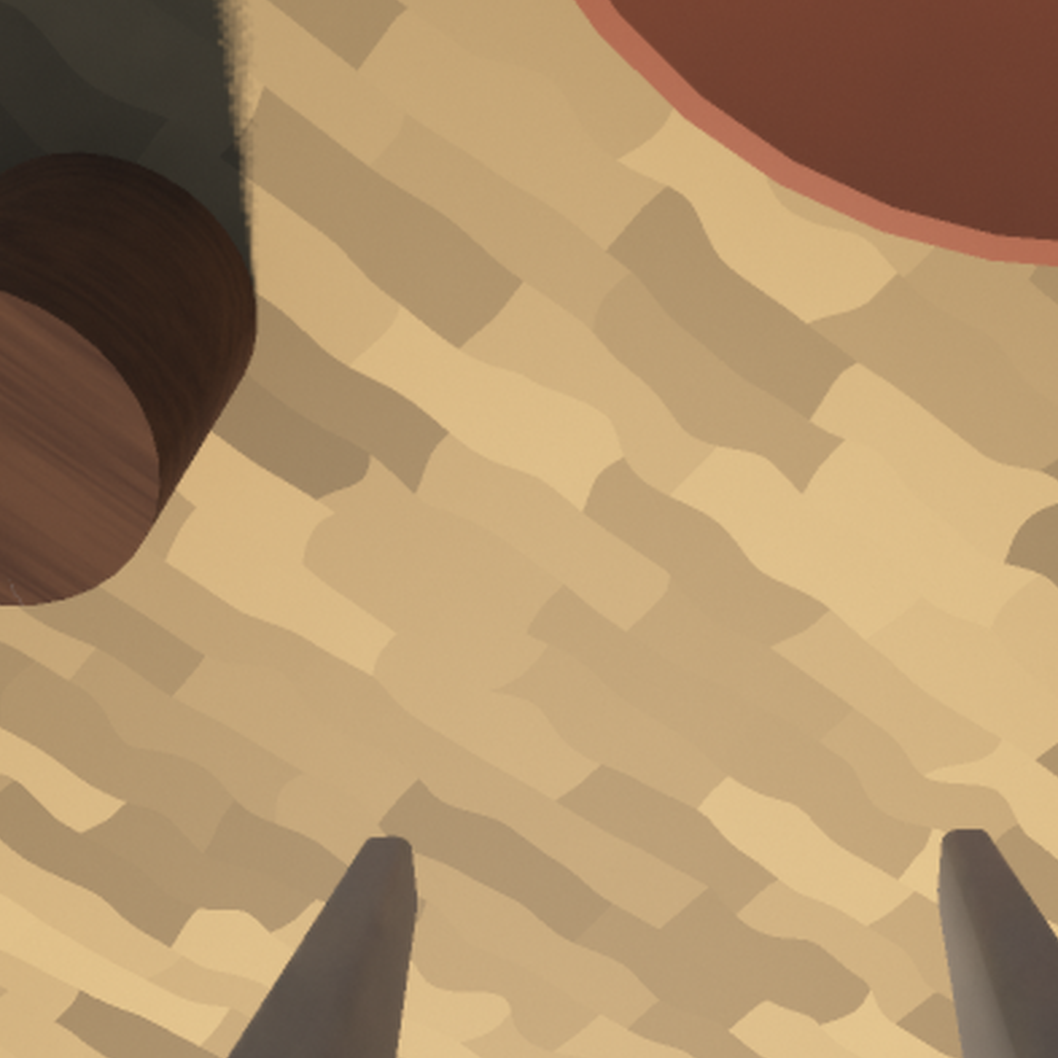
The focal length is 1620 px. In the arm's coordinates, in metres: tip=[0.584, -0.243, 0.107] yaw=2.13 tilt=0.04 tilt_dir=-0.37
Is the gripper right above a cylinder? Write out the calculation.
Cylinder: at (33, 380)
Going straight down, the gripper lands at: (694, 420)
Error right in the image ~ -0.069 m
Error up in the image ~ 0.025 m
Image right, in the arm's axes = (cos(yaw), sin(yaw)) = (cos(2.13), sin(2.13)) = (-0.531, 0.848)
Image up, in the arm's axes = (-sin(yaw), cos(yaw)) = (-0.848, -0.531)
Move = error right * image right + error up * image up = -0.069 * (-0.531, 0.848) + 0.025 * (-0.848, -0.531) = (0.015, -0.072) m
New position = tip + move = (0.584, -0.243) + (0.015, -0.072) = (0.599, -0.315) m
Length of the move = sqrt(0.015**2 + (-0.072)**2) = 0.074 m
Lined up (within 0.02 m)? 0.074 >= 0.02, so no
